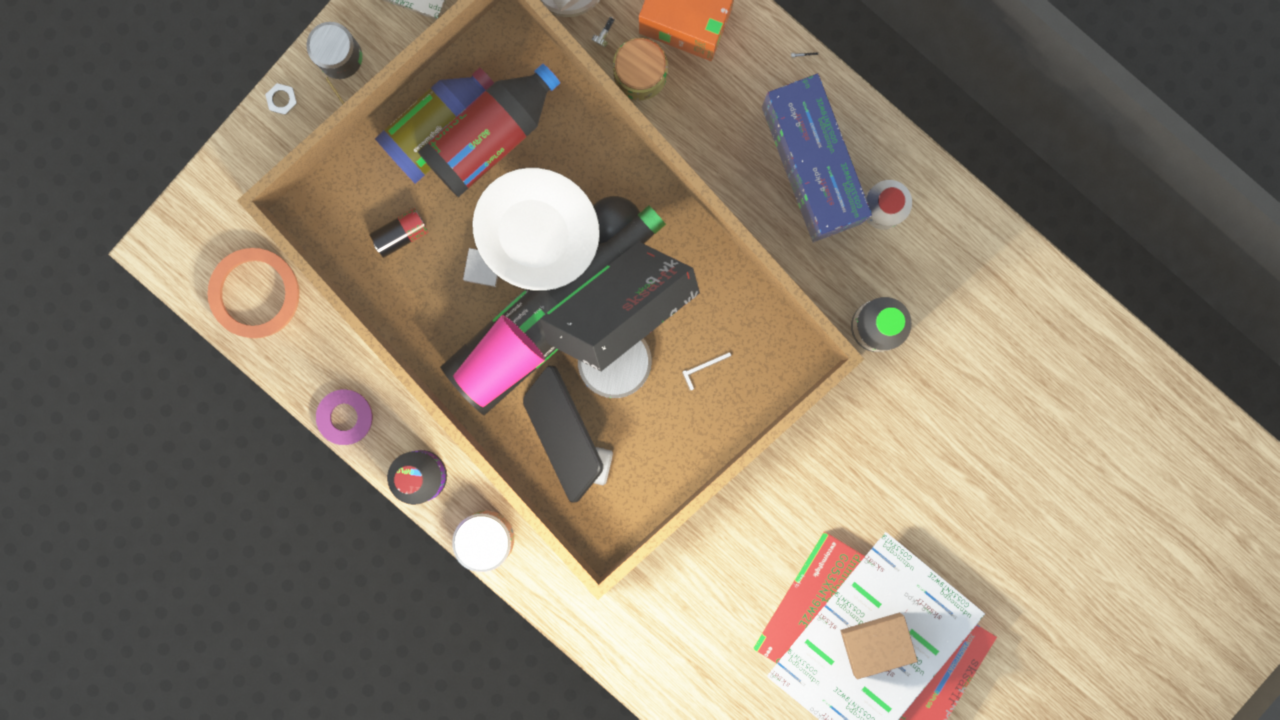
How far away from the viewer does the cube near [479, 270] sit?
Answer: Approx. 3.94 m.
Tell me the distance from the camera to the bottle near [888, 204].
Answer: Approx. 3.85 m.
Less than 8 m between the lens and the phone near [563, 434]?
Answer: Yes.
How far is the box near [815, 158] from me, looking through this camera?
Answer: Approx. 3.79 m.
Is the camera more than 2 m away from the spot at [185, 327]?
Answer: Yes.
